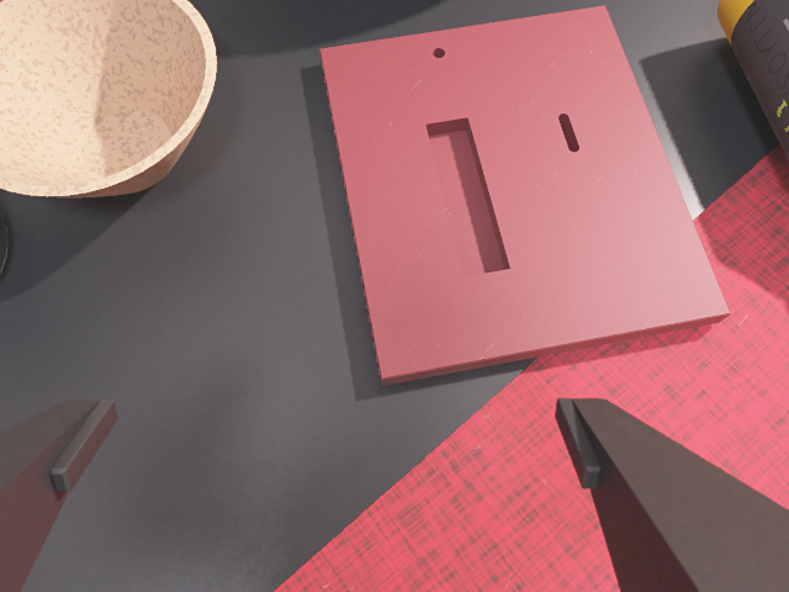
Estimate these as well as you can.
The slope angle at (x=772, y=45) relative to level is 76°.
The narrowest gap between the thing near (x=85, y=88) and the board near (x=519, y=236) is 5 cm.
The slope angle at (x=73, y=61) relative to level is 58°.
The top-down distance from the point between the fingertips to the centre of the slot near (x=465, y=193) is 11 cm.
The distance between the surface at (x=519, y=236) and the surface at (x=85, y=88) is 18 cm.
